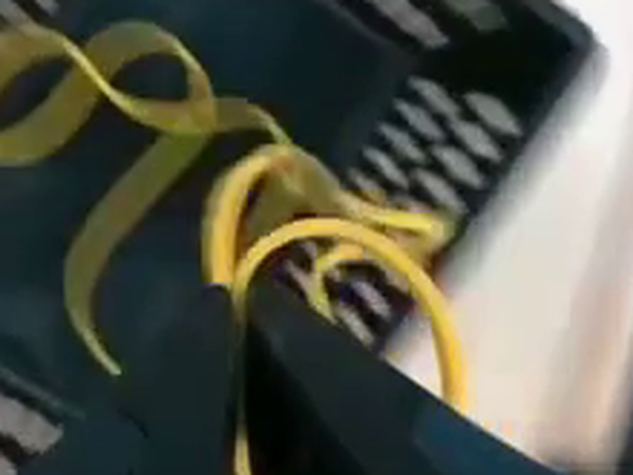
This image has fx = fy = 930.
The spot at (243, 228) is at a depth of 23.6 cm.
distance from the spot at (18, 421) to the spot at (21, 76) is roughly 8.3 cm
The spot at (243, 228) and the spot at (375, 110) are 4.5 cm apart.
Of the spot at (21, 76) and the spot at (309, 364), the one sitting further away is the spot at (21, 76).
Seen from the camera, the spot at (18, 421) lies at a depth of 21.7 cm.
Looking at the spot at (375, 110) and the spot at (513, 7), what sits nearer the lens is the spot at (513, 7).
Between the spot at (309, 364) and the spot at (125, 407), the distance is 1.8 cm.
